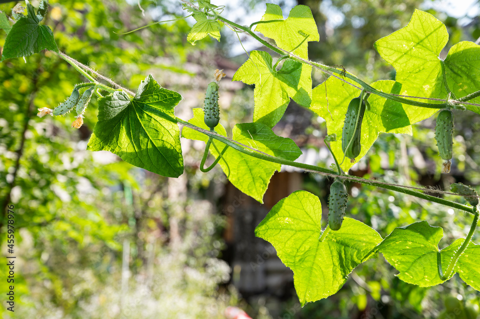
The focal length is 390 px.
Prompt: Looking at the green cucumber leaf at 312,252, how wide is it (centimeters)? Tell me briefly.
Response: roughly 9.5 cm

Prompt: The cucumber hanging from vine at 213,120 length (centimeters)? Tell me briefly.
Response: Roughly 9.0 cm at its longest.

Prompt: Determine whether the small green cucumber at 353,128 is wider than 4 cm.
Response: No.

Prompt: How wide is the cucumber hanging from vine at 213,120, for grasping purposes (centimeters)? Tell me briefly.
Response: 1.4 cm wide.

